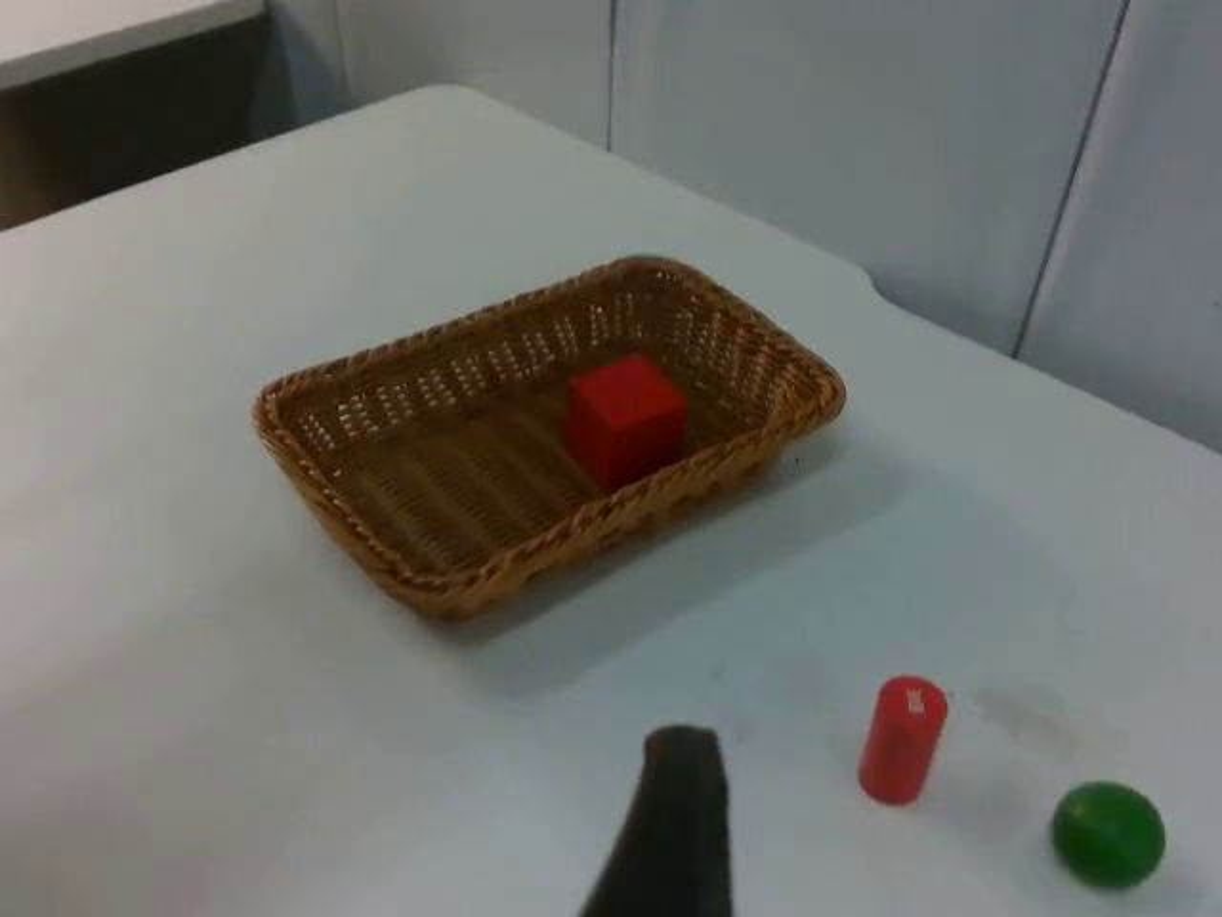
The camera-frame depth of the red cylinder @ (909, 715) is 49.3cm.
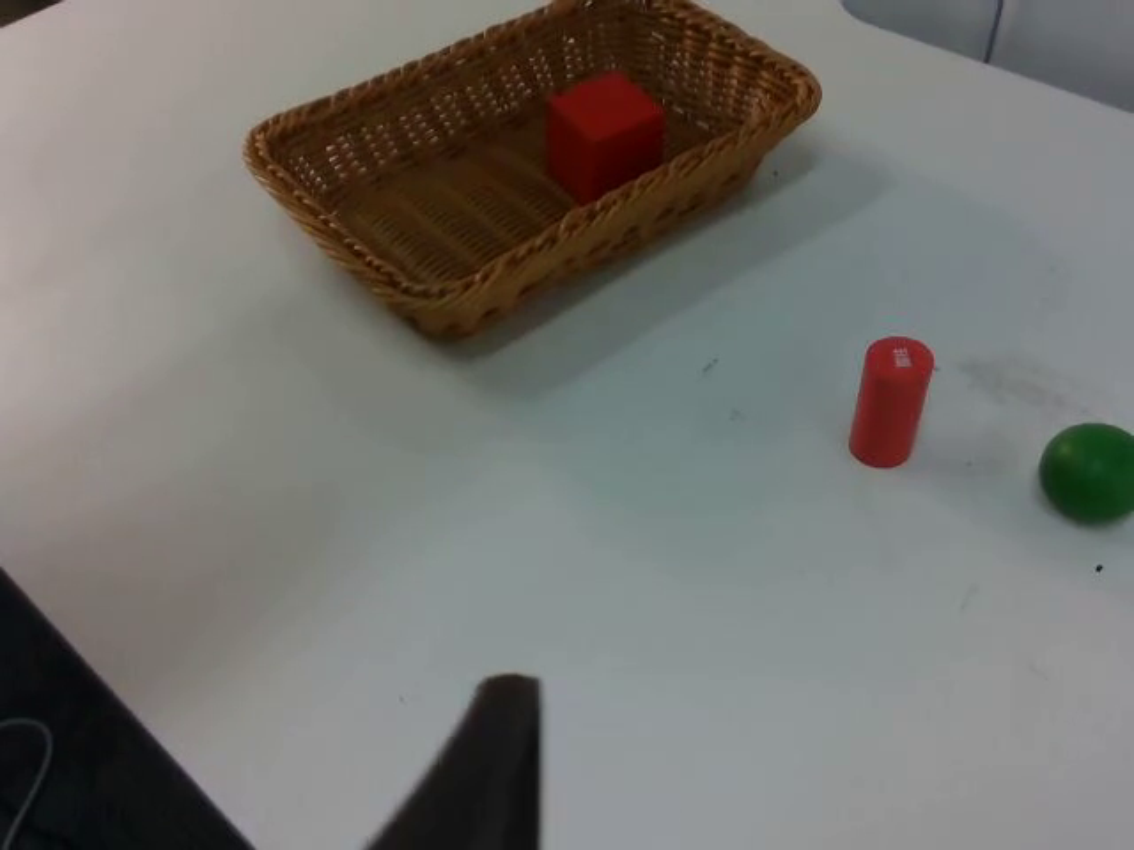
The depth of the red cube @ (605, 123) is 60.3cm.
